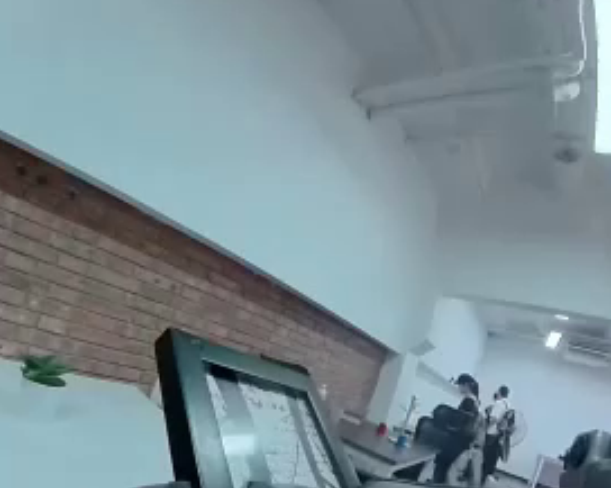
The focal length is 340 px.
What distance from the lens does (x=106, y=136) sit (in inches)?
40.41

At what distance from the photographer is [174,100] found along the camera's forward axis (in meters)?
1.240

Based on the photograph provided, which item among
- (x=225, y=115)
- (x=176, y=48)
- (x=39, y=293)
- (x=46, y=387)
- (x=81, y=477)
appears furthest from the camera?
(x=225, y=115)

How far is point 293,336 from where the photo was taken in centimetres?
206.9

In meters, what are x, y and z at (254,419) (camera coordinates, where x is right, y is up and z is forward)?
(-0.019, -0.072, 0.127)

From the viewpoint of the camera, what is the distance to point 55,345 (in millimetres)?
958

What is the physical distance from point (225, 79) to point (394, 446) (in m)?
2.195

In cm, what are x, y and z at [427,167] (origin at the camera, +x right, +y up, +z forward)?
(115.7, 72.9, 331.7)

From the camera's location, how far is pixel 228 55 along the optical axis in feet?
4.766

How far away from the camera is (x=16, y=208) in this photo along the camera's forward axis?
0.883 meters

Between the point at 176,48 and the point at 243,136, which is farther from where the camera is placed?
the point at 243,136

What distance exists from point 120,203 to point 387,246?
2.031m

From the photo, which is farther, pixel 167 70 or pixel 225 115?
pixel 225 115

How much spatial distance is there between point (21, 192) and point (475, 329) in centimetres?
661.2

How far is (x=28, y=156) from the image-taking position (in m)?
0.913

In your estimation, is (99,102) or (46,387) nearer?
(46,387)

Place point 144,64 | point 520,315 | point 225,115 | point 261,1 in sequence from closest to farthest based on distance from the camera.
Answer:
1. point 144,64
2. point 225,115
3. point 261,1
4. point 520,315

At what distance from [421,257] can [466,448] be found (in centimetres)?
173.3

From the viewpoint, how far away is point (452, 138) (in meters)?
2.834

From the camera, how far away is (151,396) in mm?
1093

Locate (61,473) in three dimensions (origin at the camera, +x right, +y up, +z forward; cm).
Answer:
(-41.6, -39.9, 40.5)

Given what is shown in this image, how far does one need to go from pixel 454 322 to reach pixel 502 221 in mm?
2107

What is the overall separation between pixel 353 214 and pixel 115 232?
60.37 inches
